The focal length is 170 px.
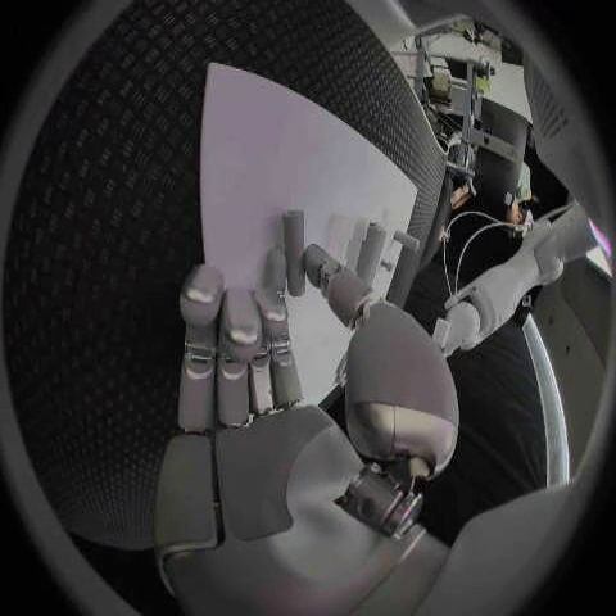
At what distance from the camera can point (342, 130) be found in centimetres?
11.1

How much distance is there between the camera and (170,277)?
8.1 cm

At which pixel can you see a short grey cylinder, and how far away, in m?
(293, 236), 0.116 m

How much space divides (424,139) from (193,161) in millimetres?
395

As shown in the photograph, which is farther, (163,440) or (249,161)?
(163,440)

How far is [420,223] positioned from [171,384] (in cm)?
56.5

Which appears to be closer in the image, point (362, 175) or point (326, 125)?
point (326, 125)

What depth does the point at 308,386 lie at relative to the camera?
0.271 meters

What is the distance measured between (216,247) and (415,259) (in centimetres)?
61.7

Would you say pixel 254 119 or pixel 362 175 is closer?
pixel 254 119

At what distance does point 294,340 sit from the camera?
182mm

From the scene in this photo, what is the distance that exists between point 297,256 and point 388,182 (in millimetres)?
164

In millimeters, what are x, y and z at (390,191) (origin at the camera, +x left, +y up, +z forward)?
(-121, 127, 200)

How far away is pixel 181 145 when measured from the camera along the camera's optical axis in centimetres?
5.7

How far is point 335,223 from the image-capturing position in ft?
0.499

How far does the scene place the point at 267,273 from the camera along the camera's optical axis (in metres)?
0.124

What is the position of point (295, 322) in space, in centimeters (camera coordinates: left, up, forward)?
(0.7, -1.3, 17.2)

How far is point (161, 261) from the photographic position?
2.90 inches
